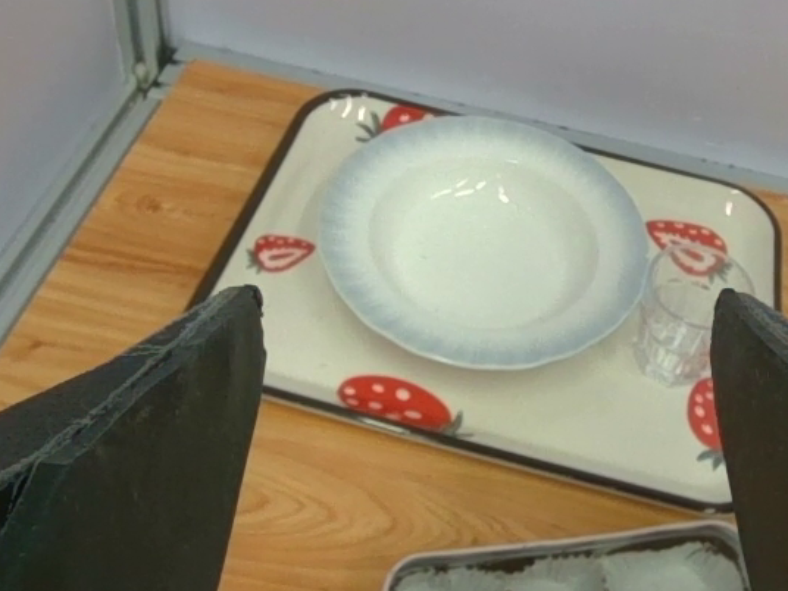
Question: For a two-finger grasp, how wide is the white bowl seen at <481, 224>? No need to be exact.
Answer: 21 cm

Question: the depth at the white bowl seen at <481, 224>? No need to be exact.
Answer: 64 cm

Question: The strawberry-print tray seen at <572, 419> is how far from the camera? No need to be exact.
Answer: 56 cm

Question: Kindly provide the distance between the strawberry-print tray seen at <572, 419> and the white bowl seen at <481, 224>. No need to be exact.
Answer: 15 cm

